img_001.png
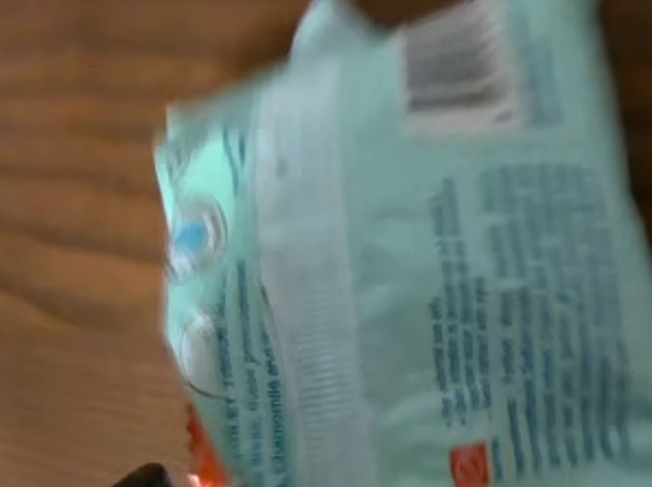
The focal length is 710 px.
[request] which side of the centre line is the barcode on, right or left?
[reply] right
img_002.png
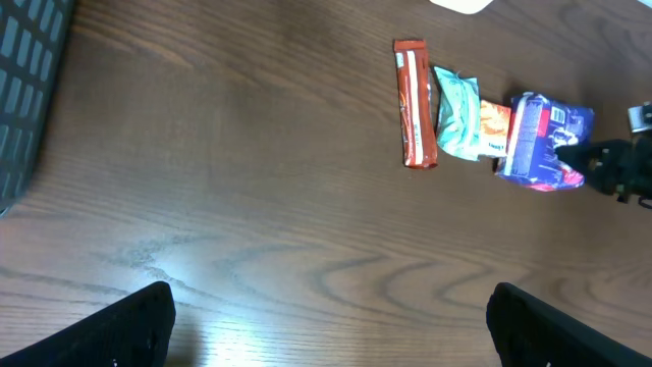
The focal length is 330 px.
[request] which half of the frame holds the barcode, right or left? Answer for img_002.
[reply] right
